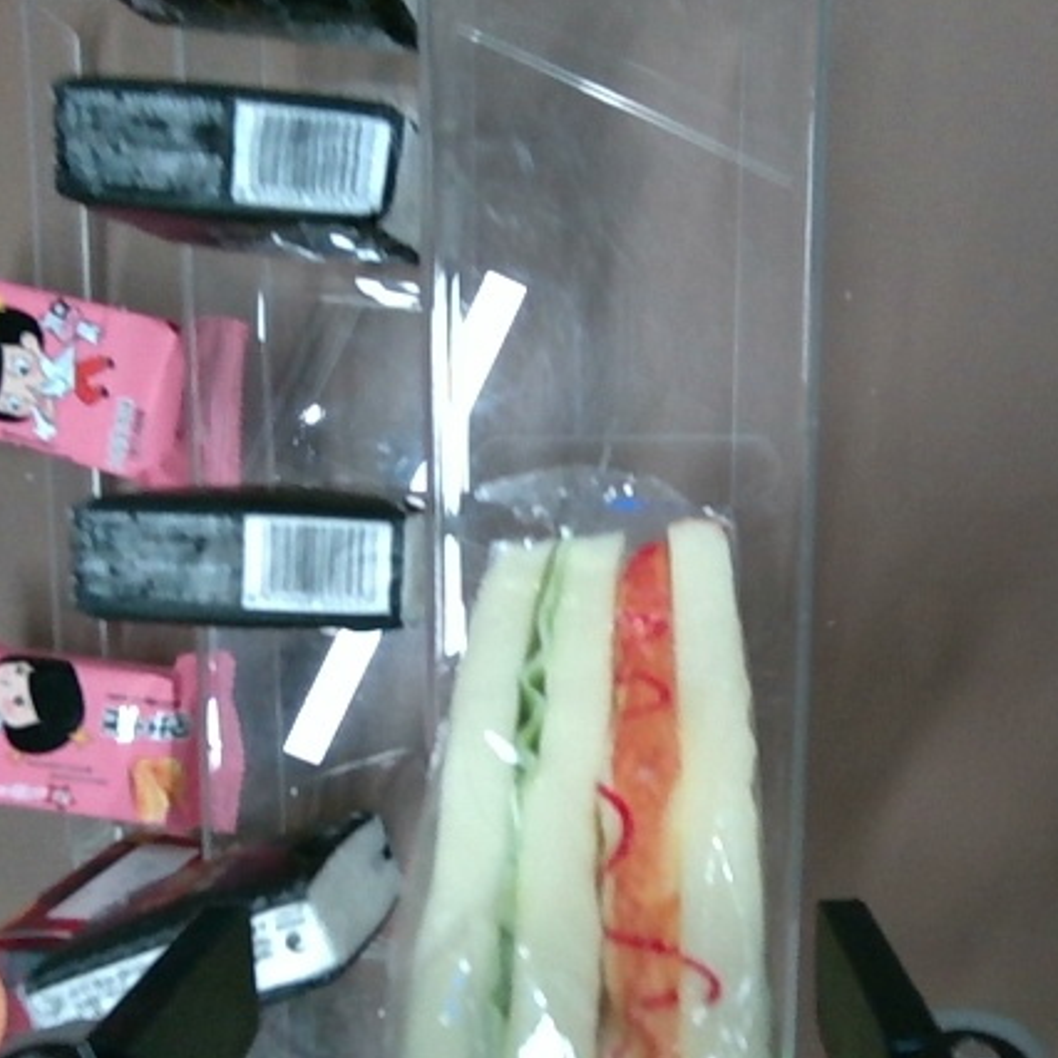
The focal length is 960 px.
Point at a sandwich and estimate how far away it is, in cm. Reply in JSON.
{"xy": [584, 1014], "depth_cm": 13.1}
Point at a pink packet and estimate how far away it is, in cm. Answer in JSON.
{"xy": [83, 736], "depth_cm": 29.5}
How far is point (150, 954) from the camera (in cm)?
21.8
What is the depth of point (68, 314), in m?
0.28
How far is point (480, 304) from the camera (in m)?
0.34
